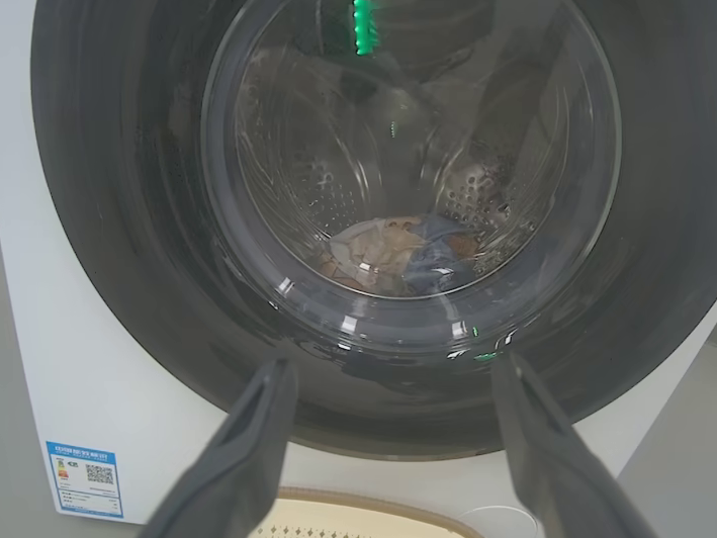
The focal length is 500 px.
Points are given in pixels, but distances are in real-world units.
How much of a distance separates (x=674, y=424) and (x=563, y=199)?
74.3cm

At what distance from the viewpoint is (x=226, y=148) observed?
35.6 cm

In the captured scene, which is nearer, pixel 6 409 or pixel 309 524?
pixel 309 524

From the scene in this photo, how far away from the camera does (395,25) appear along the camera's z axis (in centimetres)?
32.2

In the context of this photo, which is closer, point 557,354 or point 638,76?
point 638,76

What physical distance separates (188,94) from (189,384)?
0.21 meters

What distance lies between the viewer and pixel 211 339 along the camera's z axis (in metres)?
0.38

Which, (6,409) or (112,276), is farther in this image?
(6,409)

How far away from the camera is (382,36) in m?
0.33

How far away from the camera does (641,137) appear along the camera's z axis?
298mm

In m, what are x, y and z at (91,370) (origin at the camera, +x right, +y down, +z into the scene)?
(-0.226, 0.086, 0.434)

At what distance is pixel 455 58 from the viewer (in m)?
0.33

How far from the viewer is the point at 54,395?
45.3 centimetres

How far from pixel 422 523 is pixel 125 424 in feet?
0.96

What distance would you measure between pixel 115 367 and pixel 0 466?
0.992 feet

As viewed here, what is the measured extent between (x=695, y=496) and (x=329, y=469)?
621mm

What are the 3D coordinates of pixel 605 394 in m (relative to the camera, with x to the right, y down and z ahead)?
(0.189, 0.097, 0.361)

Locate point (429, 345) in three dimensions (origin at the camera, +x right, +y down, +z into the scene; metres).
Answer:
(0.059, 0.064, 0.407)

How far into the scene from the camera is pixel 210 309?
0.37 metres

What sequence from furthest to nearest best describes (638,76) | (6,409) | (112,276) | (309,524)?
(6,409) > (309,524) > (112,276) > (638,76)

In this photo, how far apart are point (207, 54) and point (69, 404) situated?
0.33m

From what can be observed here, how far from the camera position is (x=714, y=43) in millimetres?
255

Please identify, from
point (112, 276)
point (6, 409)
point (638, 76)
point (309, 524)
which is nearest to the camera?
point (638, 76)
